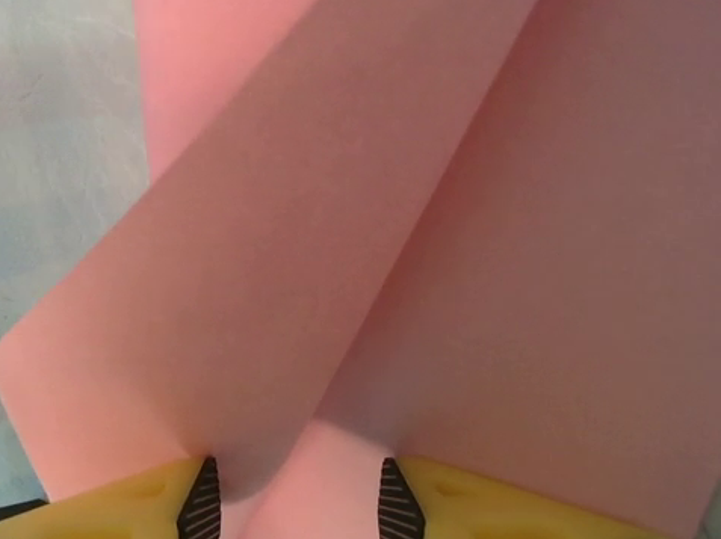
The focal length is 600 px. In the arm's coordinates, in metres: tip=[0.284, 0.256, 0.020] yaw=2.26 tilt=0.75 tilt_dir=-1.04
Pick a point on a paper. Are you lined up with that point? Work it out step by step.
Paper: pixel (419, 201)
Spot straight below the gripper: (341, 455)
Offset right in the image: about 0.013 m
Offset up in the image: about 0.045 m
Image right, in the arm's axes = (cos(yaw), sin(yaw)) = (cos(2.26), sin(2.26)) = (-0.636, 0.772)
Image up, in the arm's axes = (-sin(yaw), cos(yaw)) = (-0.772, -0.636)
Move = offset right * image right + offset up * image up = 0.013 * (-0.636, 0.772) + 0.045 * (-0.772, -0.636) = (-0.043, -0.019) m
Target = tip + move = (0.284, 0.256) + (-0.043, -0.019) = (0.241, 0.237) m
Length of the move = sqrt((-0.043)^2 + (-0.019)^2) = 0.047 m
Lined up (within 0.02 m)? 0.047 >= 0.02, so no
